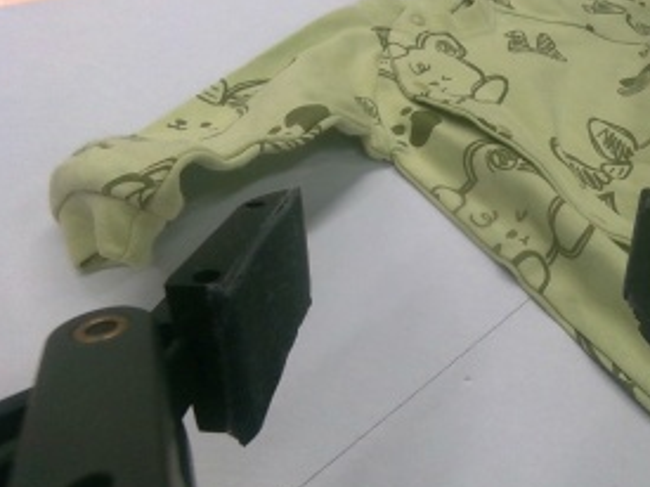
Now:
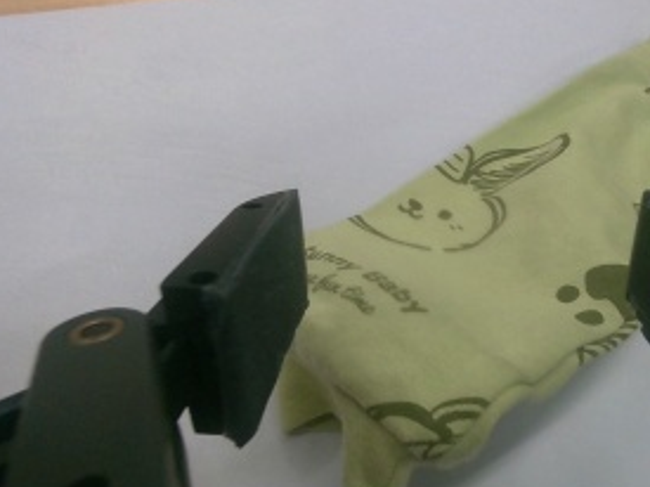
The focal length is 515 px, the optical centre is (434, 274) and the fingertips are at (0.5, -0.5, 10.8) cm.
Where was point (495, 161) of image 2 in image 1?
[247, 88]
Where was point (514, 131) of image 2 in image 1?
[259, 65]
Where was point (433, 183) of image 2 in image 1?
[196, 107]
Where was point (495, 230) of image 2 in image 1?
[242, 123]
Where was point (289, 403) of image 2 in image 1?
[76, 241]
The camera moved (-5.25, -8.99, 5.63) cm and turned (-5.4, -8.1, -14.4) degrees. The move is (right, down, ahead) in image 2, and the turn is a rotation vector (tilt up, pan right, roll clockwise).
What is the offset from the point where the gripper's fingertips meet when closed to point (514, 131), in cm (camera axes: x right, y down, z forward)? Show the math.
Match in image 1: (259, 65)
Lens distortion: small
With the camera's turn undone = (259, 65) rotated by (5.4, 8.1, 14.4) degrees = (394, -15)
Parallax in y = -15 - 131 = -146 px
Pixels from centre = -15 - 274 = -289 px
Depth = (focal length × move down - pixels from centre × move ahead) / parallax = (515 × (-8.99) - (-289) × 5.63) / (-146) = (-4629.85 - (-1627.07)) / (-146) = -3002.78 / (-146) = 20.6 cm
Right of the camera = (x - centre x) × depth / focal length = (514 - 434) × 20.6 / 515 = 3.2 cm
Down from the camera = (y - centre y) × depth / focal length = (131 - 274) × 20.6 / 515 = -5.7 cm
Offset = (right, down, depth) - fingertips = (3.2, -5.7, 20.6) - (0.5, -0.5, 10.8) = (2.7, -5.2, 9.8) cm
Would the fingertips close on that exact spot? no
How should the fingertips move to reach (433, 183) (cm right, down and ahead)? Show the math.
Match in image 1: (196, 107)
Lens distortion: small
With the camera's turn undone = (196, 107) rotated by (5.4, 8.1, 14.4) degrees = (325, 16)
Parallax in y = 16 - 183 = -167 px
Pixels from centre = 16 - 274 = -258 px
Depth = (focal length × move down - pixels from centre × move ahead) / parallax = (515 × (-8.99) - (-258) × 5.63) / (-167) = (-4629.85 - (-1452.54)) / (-167) = -3177.31 / (-167) = 19.0 cm
Right of the camera = (x - centre x) × depth / focal length = (433 - 434) × 19.0 / 515 = 0.0 cm
Down from the camera = (y - centre y) × depth / focal length = (183 - 274) × 19.0 / 515 = -3.4 cm
Offset = (right, down, depth) - fingertips = (0.0, -3.4, 19.0) - (0.5, -0.5, 10.8) = (-0.5, -2.9, 8.2) cm
Would the fingertips close on that exact spot? no
